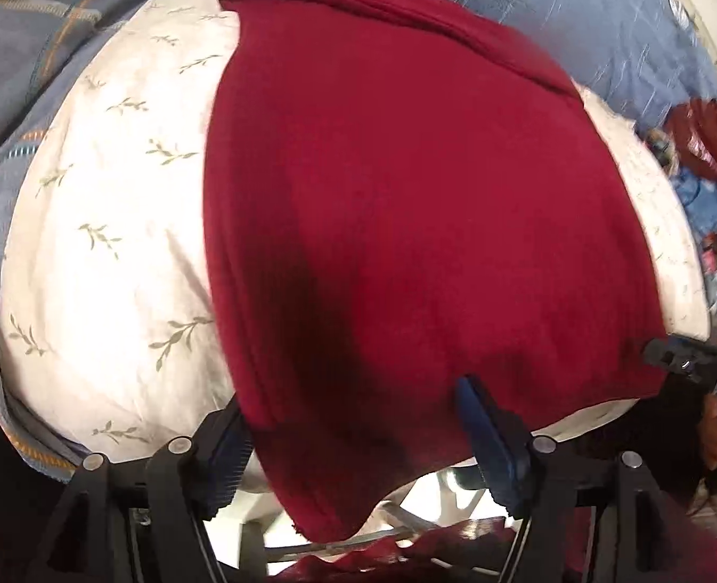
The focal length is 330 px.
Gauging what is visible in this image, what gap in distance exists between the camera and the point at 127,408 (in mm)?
94

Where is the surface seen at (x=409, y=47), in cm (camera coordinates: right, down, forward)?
(3.5, -17.1, 18.1)

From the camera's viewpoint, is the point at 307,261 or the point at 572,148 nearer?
the point at 307,261

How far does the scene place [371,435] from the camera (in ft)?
0.340

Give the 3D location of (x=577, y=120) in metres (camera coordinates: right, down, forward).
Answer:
(0.214, -0.168, 0.235)

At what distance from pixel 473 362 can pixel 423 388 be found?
2.4 cm

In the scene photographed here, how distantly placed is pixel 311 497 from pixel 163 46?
25.2cm

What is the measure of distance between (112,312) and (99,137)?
87mm

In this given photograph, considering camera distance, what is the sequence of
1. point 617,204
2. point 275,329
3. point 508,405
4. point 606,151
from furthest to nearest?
1. point 606,151
2. point 617,204
3. point 508,405
4. point 275,329

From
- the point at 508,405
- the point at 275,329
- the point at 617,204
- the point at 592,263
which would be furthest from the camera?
the point at 617,204

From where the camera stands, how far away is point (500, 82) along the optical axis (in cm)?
20.4

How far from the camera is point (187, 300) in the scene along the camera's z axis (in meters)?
0.106

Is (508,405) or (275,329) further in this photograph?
(508,405)

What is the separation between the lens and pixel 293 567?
0.224 meters

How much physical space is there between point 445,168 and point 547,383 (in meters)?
0.109

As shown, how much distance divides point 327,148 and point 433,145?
0.177ft

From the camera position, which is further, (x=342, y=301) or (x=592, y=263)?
(x=592, y=263)

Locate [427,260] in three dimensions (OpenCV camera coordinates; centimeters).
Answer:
(2.6, -1.2, 12.4)

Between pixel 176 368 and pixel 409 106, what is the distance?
16.0cm

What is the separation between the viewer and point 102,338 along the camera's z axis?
3.63 inches

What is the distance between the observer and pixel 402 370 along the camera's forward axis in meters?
0.110

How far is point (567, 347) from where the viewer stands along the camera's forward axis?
134 millimetres

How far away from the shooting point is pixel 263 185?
11.1 centimetres
